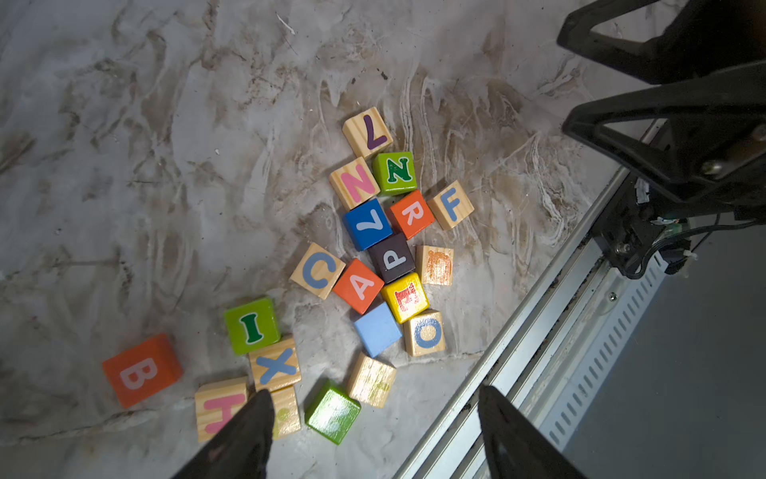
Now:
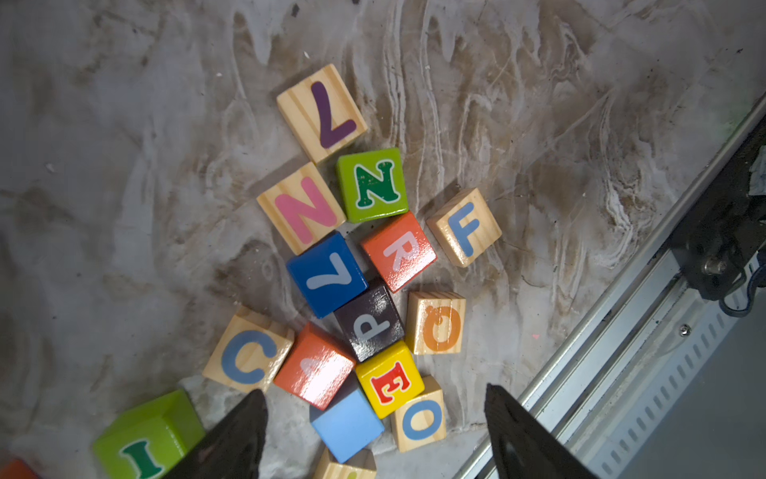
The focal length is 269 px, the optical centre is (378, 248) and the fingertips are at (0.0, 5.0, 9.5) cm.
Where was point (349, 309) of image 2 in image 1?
[381, 245]
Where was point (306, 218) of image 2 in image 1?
[357, 187]
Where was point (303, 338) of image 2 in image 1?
[351, 262]
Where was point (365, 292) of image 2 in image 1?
[391, 236]
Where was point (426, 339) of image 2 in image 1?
[429, 273]
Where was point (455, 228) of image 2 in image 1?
[445, 203]
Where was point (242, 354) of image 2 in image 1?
[315, 267]
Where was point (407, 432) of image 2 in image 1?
[418, 340]
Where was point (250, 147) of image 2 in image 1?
[324, 149]
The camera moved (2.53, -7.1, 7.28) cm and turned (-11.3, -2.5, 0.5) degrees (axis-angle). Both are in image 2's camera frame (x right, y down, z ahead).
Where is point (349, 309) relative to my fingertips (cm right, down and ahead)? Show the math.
Match in image 1: (381, 245)
Lens distortion: small
Without the rotation = (381, 245) rotated by (11.3, 2.5, -0.5) degrees = (393, 191)
Disparity in y = 191 - 309 = -118 px
Pixels from centre = 191 - 248 = -57 px
Depth = (focal length * move down - pixels from centre * move ahead) / disparity = (269 * (-7.1) - (-57) * 7.28) / (-118) = (-1909.9 - (-414.96)) / (-118) = -1494.94 / (-118) = 12.7 cm
Right of the camera ≈ -1.4 cm
Down from the camera ≈ 2.7 cm
From the fingertips = (right, down, depth) - fingertips = (-1.4, 2.7, 12.7) - (0.0, 5.0, 9.5) = (-1.4, -2.3, 3.2) cm
Between the fingers? no
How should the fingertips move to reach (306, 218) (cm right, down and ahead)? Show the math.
Match in image 1: (357, 187)
Lens distortion: small
Without the rotation = (357, 187) rotated by (11.3, 2.5, -0.5) degrees = (367, 128)
Disparity in y = 128 - 218 = -90 px
Pixels from centre = 128 - 248 = -120 px
Depth = (focal length * move down - pixels from centre * move ahead) / disparity = (269 * (-7.1) - (-120) * 7.28) / (-90) = (-1909.9 - (-873.6)) / (-90) = -1036.3 / (-90) = 11.5 cm
Right of the camera = (x - centre x) * depth / focal length = (306 - 378) * 11.5 / 269 = -3.1 cm
Down from the camera = (y - centre y) * depth / focal length = (218 - 248) * 11.5 / 269 = -1.3 cm
From the fingertips = (right, down, depth) - fingertips = (-3.1, -1.3, 11.5) - (0.0, 5.0, 9.5) = (-3.1, -6.3, 2.0) cm
Between the fingers? no
